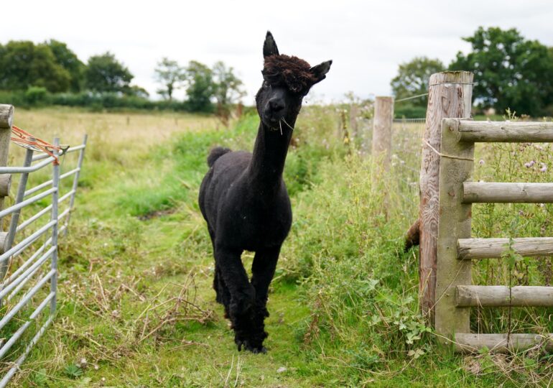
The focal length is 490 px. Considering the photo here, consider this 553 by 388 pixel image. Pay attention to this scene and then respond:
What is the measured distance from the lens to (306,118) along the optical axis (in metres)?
11.8

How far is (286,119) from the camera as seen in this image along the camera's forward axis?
12.7 feet

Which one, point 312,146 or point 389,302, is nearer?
point 389,302

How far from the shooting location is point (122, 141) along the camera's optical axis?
16766 millimetres

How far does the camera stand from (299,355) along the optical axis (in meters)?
4.29

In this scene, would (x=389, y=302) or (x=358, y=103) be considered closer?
(x=389, y=302)

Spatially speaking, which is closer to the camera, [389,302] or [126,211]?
[389,302]

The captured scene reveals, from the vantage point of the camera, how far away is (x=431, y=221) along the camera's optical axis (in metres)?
3.86

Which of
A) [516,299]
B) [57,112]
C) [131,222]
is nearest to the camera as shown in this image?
[516,299]

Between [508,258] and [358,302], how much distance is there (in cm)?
133

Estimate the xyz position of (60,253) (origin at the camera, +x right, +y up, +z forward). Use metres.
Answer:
(-2.85, -0.78, 6.47)

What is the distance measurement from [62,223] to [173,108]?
170 ft

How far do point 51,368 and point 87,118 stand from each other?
24.2 m

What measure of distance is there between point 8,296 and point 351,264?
9.62 ft

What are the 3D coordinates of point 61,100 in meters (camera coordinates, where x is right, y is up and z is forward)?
(-22.27, 9.71, 50.78)

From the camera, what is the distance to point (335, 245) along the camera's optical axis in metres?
5.31

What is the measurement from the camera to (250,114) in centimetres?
1641

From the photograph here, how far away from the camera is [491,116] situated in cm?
2739

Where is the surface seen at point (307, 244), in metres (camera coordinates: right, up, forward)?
(0.38, -0.61, 5.89)

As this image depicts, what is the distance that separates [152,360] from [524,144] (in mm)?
3632

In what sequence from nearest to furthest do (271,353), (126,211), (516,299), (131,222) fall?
(516,299)
(271,353)
(131,222)
(126,211)

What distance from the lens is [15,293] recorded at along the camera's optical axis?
3.89 m

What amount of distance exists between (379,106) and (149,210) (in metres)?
5.25
